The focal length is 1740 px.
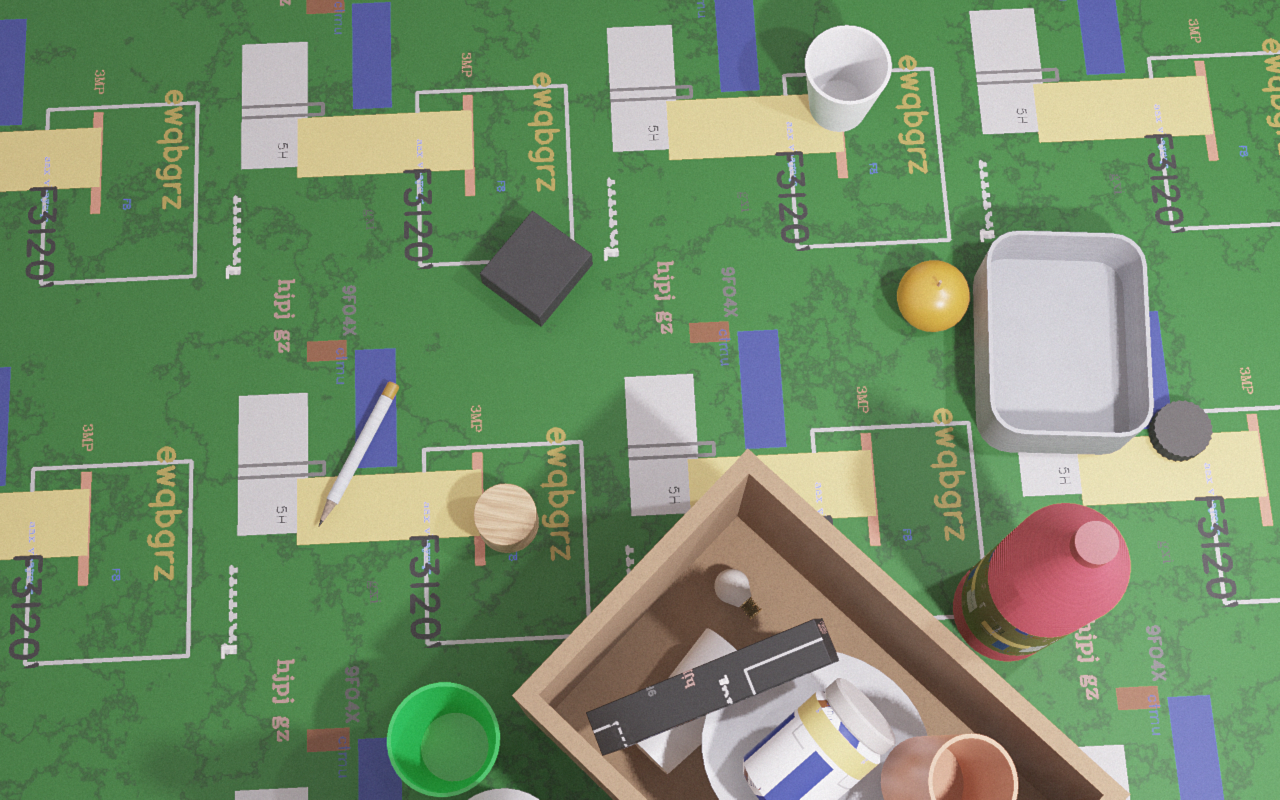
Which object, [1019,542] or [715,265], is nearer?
[1019,542]

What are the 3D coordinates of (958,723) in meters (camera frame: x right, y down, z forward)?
(0.266, 0.270, 1.454)

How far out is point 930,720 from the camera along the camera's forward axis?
1.455m

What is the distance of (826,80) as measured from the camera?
1603 millimetres

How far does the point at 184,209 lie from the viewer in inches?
62.13

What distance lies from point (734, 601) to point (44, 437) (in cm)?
61.9

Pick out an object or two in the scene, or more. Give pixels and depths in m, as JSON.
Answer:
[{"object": "cylinder", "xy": [506, 518], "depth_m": 1.464}, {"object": "cap", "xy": [1180, 431], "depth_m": 1.504}]

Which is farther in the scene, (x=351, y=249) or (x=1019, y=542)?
(x=351, y=249)

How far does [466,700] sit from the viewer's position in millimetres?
1406

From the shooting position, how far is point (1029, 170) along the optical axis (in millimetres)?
1588

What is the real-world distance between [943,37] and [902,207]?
0.575 ft

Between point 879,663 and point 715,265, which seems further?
point 715,265

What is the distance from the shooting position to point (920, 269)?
151.0 centimetres

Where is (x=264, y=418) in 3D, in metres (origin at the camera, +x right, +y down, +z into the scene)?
(-0.329, 0.016, 1.527)

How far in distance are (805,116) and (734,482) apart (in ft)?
1.398

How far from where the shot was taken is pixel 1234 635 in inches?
58.13

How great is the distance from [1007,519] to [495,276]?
19.42 inches

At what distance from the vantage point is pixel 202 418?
5.008ft
